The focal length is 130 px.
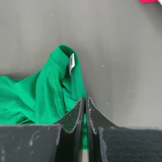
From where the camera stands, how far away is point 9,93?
0.298 metres

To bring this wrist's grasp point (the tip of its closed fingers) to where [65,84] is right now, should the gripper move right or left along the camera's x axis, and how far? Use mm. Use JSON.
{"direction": "left", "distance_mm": 32}

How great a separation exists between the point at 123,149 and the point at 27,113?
11.28 inches

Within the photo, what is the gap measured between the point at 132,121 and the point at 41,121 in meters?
0.191

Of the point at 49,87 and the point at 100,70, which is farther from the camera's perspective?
the point at 100,70

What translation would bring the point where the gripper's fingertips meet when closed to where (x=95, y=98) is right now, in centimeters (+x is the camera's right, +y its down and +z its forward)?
(2.7, 1.7, 14.6)

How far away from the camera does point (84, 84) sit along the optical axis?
29.7 cm

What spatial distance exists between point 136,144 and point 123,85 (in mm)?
267

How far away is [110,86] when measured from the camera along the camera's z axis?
289mm

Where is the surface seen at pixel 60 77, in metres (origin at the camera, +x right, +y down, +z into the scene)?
(-0.035, -0.006, 0.228)

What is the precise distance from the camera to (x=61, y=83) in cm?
23.2

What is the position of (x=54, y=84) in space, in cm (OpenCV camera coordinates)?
(-4.5, 0.6, 23.4)

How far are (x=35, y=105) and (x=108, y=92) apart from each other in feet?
0.500

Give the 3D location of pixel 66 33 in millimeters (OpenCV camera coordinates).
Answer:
(-32, -106, 296)

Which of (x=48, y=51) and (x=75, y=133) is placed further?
(x=48, y=51)

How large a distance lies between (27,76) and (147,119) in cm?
28.9

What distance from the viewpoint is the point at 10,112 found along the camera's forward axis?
0.307m

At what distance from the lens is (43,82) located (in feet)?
0.804

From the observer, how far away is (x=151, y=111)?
281mm

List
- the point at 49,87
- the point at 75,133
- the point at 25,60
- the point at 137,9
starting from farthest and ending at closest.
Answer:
the point at 25,60 > the point at 137,9 > the point at 49,87 > the point at 75,133

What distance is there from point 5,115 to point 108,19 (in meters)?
0.317

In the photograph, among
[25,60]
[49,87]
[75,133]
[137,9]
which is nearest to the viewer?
[75,133]

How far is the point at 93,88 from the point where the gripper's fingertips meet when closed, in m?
0.147

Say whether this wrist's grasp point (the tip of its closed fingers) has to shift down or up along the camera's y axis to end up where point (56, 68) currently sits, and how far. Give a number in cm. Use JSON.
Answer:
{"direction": "up", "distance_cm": 4.2}

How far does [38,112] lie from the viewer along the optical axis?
0.241 m

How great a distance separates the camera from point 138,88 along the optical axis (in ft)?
0.925
